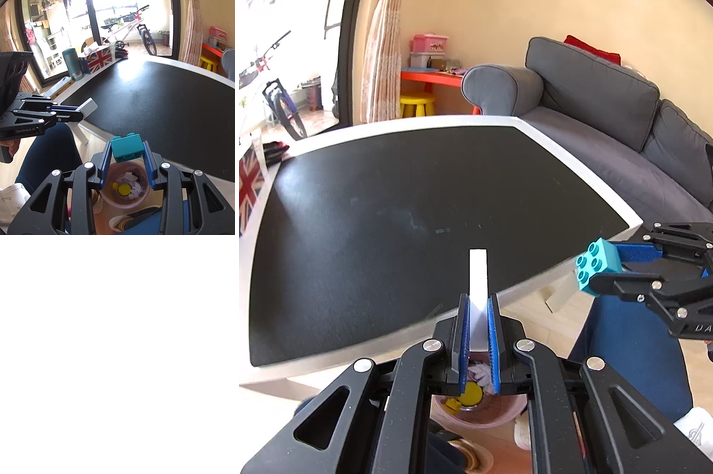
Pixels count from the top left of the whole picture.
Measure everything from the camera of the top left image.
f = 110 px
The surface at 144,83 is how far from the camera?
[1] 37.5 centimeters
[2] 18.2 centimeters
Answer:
1
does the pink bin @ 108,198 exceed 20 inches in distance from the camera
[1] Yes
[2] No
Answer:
2
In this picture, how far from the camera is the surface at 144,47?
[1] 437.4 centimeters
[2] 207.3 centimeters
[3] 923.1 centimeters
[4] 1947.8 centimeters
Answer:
2
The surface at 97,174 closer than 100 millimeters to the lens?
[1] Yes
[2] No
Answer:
1
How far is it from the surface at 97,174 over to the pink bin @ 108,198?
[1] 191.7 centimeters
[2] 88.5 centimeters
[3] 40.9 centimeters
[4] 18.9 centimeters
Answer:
3
